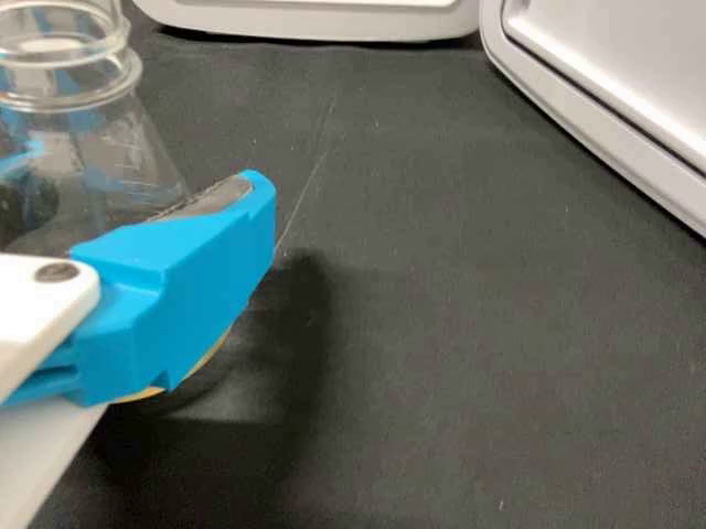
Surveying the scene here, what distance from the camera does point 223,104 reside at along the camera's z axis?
0.308m

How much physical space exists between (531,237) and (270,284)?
0.404 ft

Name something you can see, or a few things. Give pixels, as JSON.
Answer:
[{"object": "glass", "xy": [88, 143]}]

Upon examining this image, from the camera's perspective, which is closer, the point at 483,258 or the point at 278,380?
the point at 278,380

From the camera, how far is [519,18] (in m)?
0.296

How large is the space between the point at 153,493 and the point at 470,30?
34.5cm

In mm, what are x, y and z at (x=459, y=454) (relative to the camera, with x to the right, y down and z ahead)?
(37, 63, 161)

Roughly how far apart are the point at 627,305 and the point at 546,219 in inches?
2.17

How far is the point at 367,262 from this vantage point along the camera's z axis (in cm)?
21.7

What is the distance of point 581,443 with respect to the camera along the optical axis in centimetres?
16.3

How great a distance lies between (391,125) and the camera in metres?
0.291

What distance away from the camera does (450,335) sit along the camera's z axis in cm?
19.1

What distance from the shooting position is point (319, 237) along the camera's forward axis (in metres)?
0.228

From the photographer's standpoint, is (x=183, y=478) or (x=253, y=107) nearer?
(x=183, y=478)

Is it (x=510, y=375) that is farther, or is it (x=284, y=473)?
(x=510, y=375)

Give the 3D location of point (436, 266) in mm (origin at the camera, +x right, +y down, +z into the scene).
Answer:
(40, 0, 216)

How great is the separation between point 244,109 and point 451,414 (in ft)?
0.743

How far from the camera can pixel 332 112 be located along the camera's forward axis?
0.986ft
